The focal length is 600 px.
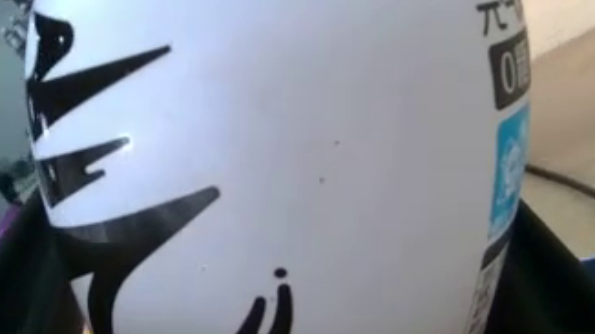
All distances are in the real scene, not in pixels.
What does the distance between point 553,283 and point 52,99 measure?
0.076 metres

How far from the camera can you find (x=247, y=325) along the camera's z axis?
0.072m

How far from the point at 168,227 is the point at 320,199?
0.018 m

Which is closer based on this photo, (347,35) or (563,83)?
(347,35)

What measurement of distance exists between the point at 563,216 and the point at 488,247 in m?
0.300

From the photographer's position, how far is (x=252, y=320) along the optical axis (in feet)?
0.235

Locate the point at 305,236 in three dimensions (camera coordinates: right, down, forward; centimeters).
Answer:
(0.1, 0.8, 6.9)

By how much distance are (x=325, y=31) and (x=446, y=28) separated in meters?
0.014

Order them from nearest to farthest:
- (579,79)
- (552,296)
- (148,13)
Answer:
(148,13), (552,296), (579,79)

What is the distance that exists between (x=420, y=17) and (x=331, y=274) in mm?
31

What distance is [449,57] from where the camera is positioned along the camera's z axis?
0.069m

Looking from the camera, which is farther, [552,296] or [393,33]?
[552,296]

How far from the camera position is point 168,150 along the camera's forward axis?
0.066m

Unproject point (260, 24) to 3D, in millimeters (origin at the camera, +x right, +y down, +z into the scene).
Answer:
(-4, -15, 63)

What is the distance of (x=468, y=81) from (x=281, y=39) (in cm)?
2.2

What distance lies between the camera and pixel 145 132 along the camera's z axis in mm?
66

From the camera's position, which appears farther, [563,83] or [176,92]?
[563,83]

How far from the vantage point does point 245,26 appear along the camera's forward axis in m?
0.064

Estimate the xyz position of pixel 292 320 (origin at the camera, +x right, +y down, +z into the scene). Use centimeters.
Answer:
(-0.1, 1.8, 7.2)

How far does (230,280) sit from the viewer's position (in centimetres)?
7.0

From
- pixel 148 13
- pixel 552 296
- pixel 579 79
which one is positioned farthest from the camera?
pixel 579 79

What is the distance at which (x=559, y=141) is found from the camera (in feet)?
1.326

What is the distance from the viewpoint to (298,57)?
2.54 inches
